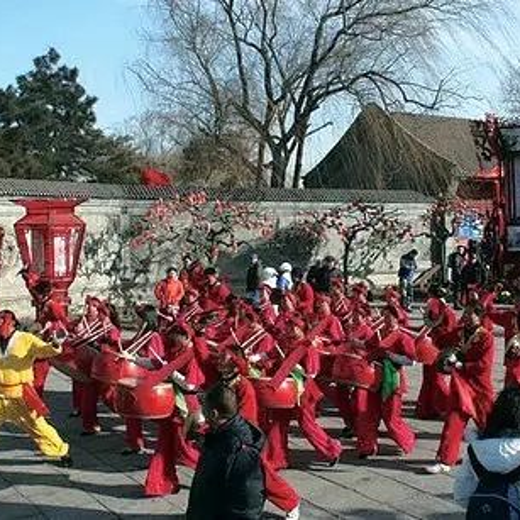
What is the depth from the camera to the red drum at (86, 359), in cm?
865.6
